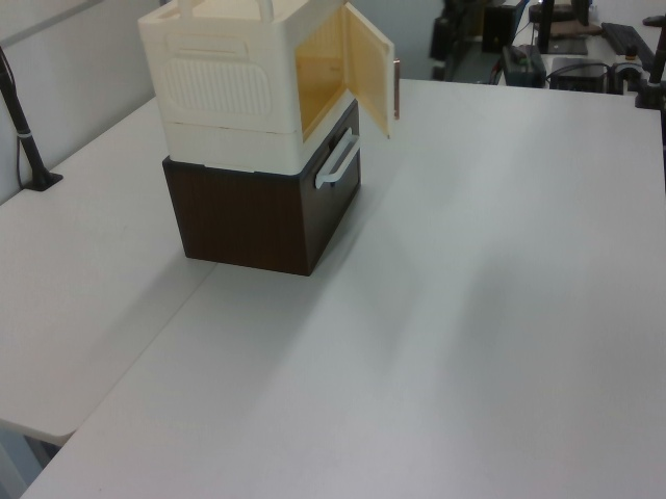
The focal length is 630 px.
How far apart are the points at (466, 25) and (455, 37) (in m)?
0.06
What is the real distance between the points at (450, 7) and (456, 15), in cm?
1.4
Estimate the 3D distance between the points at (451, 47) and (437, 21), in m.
0.06
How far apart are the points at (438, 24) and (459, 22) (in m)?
0.05
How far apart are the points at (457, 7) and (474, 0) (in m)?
0.03
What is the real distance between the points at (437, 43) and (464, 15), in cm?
6.2
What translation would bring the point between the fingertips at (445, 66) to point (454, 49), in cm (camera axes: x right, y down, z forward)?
1.6, -3.2, 1.5
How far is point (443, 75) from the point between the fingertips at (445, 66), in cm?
4.5
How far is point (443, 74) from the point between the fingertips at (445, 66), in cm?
4.6
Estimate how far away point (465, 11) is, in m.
0.96
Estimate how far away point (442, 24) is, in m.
0.91
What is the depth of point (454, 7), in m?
0.92
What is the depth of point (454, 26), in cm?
94.2
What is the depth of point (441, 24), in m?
0.91
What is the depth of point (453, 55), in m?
1.05
